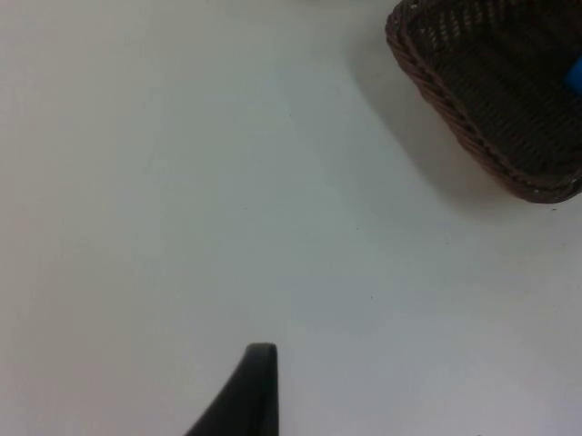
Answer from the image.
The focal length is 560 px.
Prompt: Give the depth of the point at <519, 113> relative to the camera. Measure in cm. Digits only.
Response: 45.1

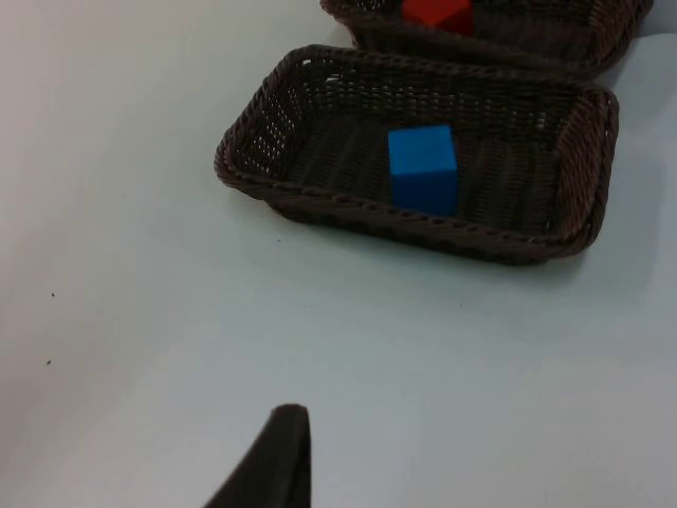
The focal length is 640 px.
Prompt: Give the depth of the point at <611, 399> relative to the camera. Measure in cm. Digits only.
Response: 42.0

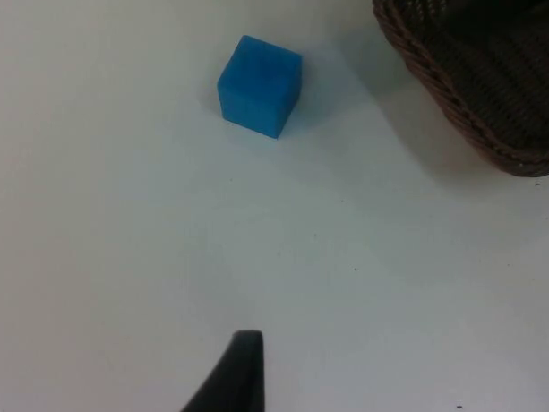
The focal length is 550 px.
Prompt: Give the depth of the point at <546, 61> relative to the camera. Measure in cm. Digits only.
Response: 45.6

